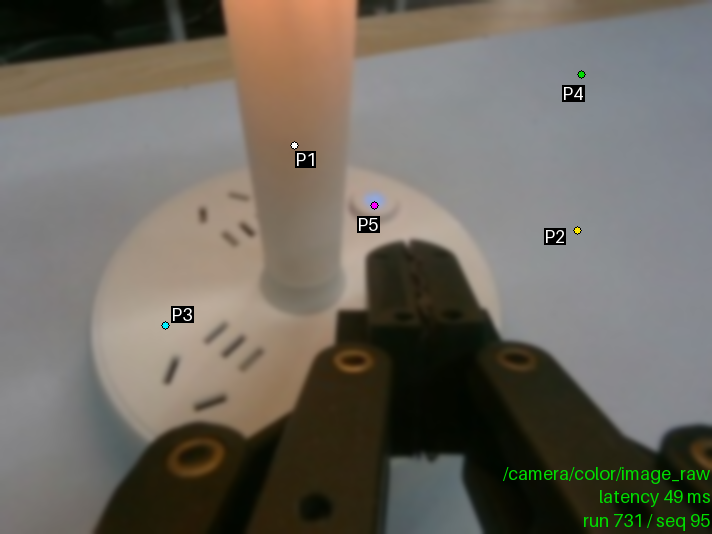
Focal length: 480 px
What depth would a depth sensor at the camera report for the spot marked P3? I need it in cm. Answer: Roughly 12.7 centimeters.
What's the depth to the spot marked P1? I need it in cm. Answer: Roughly 9.4 centimeters.
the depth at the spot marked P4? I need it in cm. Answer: Roughly 29.3 centimeters.
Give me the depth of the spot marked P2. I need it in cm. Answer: Roughly 20.3 centimeters.
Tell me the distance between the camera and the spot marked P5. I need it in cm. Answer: Roughly 15.8 centimeters.
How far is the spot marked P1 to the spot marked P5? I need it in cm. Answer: Roughly 6.6 centimeters.
